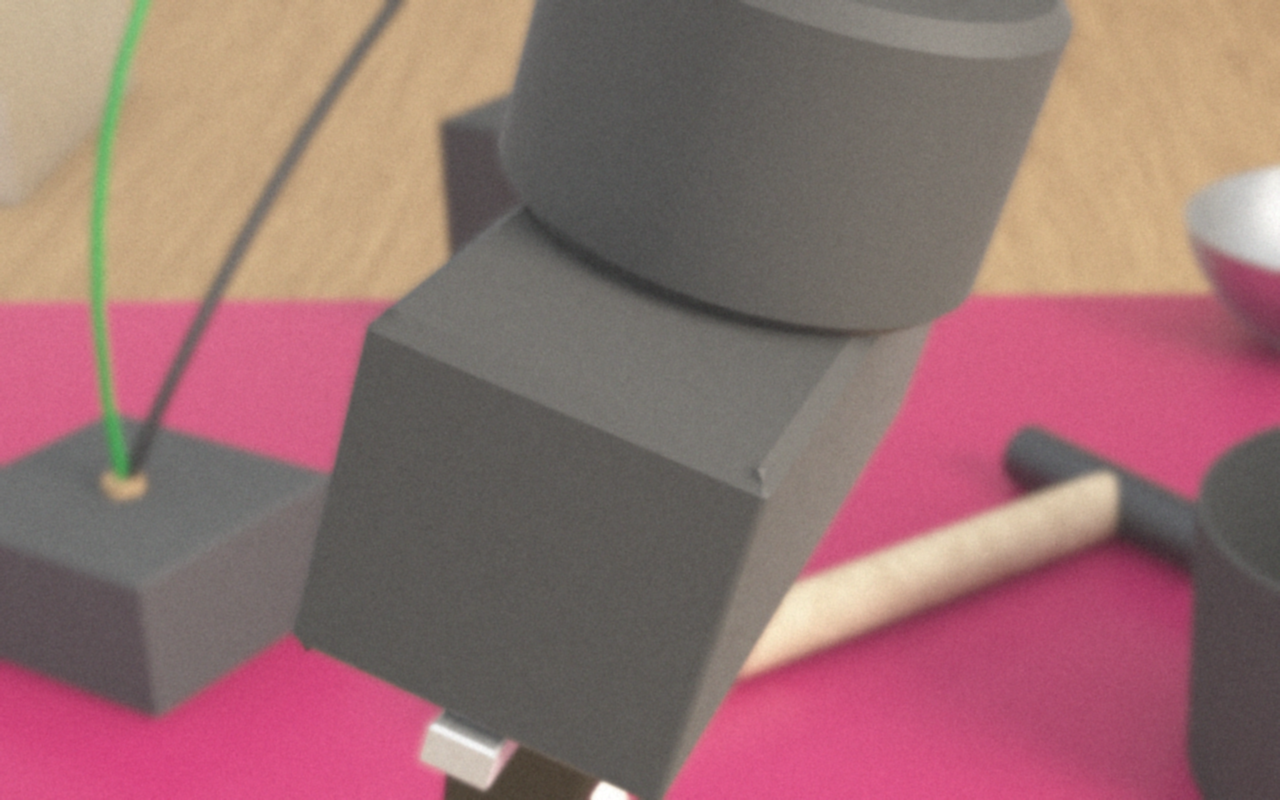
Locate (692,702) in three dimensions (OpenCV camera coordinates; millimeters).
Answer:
(6, 35, 261)

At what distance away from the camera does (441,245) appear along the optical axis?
10.912ft

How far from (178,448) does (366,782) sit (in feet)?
0.610

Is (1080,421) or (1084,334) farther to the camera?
(1084,334)

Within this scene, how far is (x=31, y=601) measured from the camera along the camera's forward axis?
0.825m

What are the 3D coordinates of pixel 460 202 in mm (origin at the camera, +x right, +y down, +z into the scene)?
(-85, -94, 1071)

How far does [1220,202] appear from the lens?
3.673 feet

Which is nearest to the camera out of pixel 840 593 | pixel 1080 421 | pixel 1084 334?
pixel 840 593

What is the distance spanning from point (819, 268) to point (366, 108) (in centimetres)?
378.2

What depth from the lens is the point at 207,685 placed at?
2.712 feet

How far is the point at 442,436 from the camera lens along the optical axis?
10.15 inches

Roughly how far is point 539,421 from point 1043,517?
2.135 ft

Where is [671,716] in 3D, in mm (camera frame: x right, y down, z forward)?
(4, 37, 262)

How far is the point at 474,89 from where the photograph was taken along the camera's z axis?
4072 mm

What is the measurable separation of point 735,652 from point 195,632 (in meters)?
0.566

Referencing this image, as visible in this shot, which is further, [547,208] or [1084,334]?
[1084,334]

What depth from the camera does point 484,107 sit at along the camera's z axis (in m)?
1.076

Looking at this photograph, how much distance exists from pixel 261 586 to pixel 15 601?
0.089m

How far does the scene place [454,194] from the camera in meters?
1.072

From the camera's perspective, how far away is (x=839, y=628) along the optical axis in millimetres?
830

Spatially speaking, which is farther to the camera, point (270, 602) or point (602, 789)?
point (270, 602)

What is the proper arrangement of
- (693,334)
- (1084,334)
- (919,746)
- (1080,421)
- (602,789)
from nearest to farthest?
1. (693,334)
2. (602,789)
3. (919,746)
4. (1080,421)
5. (1084,334)

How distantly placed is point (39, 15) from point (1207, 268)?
9.588ft
